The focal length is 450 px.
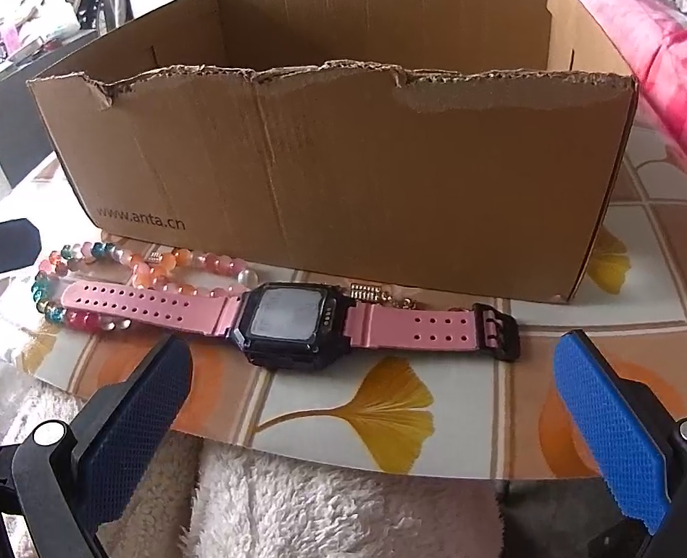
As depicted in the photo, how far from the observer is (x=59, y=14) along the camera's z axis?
122.3 cm

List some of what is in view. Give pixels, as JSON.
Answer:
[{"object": "torn brown cardboard box", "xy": [348, 167]}, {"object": "pink-strapped digital watch", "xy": [290, 319]}]

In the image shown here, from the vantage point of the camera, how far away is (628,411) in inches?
2.64

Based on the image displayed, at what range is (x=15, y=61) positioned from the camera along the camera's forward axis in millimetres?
1075

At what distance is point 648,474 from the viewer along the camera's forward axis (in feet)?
0.187

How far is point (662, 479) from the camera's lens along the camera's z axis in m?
0.054

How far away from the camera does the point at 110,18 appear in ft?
4.902

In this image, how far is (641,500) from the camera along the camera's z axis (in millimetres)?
57
